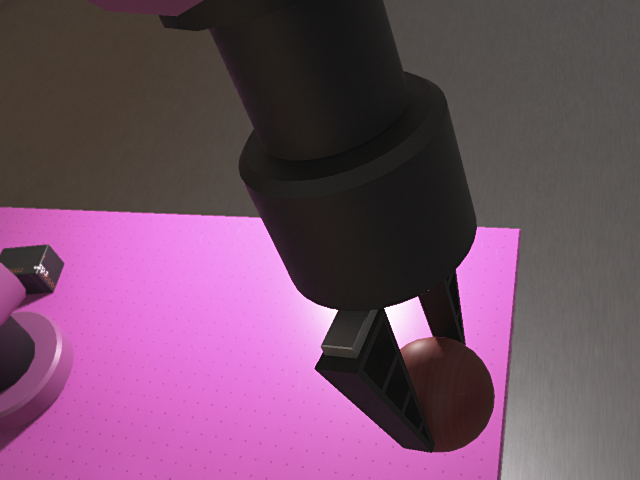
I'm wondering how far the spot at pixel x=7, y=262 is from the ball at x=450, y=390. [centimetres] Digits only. 71.5
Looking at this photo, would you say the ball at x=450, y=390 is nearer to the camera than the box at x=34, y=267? yes
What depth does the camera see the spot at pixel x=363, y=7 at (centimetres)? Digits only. 21.0
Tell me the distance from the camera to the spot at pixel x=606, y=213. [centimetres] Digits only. 159.5
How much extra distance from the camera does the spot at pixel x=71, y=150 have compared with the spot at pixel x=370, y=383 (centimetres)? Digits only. 194.6
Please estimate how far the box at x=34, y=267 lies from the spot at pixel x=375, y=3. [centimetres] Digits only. 74.7
